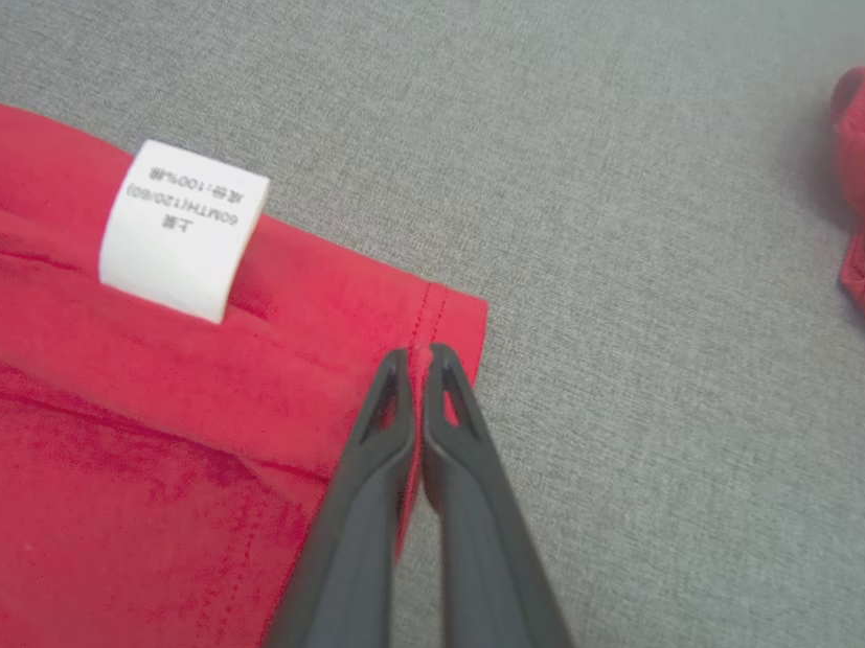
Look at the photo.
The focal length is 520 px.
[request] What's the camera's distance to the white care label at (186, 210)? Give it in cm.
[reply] 9.8 cm.
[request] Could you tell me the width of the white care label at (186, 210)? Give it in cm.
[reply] 2.5 cm.
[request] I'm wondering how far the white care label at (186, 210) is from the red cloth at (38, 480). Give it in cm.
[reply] 7.4 cm.
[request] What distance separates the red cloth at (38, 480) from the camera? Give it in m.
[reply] 0.115 m.
